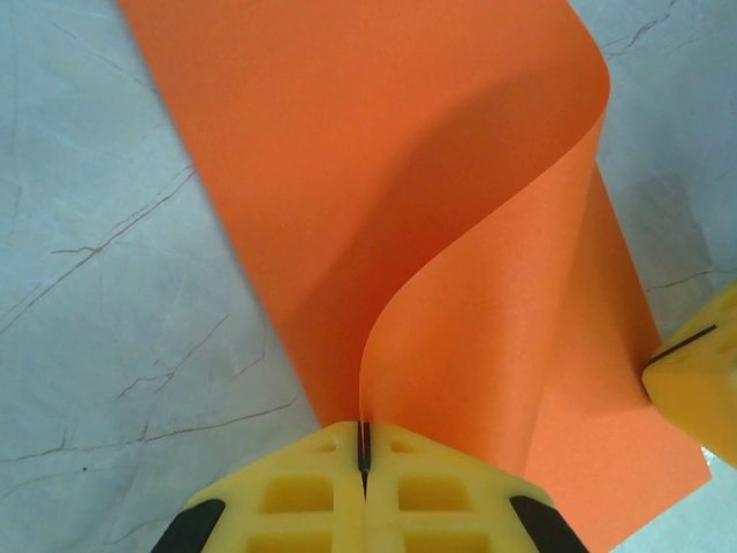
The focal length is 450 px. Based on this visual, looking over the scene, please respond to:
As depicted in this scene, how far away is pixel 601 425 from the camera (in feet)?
0.396

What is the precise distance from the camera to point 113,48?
3.55 inches

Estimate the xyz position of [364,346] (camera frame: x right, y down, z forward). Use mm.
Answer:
(1, 15, 102)

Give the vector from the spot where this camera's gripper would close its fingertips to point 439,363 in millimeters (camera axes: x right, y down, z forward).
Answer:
(17, -16, 9)

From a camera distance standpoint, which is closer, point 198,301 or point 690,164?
point 198,301

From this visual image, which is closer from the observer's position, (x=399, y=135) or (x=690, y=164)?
(x=399, y=135)

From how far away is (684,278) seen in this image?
0.418 feet

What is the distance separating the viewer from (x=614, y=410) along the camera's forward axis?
0.122 m

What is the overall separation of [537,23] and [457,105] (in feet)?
0.102

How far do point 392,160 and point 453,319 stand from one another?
39mm

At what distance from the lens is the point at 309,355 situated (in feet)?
0.328

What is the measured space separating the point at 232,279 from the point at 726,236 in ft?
0.457

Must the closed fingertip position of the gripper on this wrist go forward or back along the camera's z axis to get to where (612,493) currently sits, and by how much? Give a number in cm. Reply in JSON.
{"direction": "forward", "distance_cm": 2.9}

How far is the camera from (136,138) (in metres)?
0.091

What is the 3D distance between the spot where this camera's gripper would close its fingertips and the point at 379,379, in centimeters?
1.5

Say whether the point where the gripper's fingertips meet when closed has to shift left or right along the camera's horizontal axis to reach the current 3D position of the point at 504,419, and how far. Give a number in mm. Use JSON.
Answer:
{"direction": "right", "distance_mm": 33}

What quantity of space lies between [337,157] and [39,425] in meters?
0.081

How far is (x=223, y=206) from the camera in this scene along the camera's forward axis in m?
0.095

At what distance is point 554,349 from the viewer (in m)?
0.116

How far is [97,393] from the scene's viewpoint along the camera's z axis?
9.0 centimetres

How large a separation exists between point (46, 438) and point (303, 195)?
7.1 cm

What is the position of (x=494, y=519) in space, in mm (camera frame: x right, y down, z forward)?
(17, 31, 57)

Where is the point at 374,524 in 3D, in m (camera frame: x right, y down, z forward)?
(0.002, 0.031, 0.057)
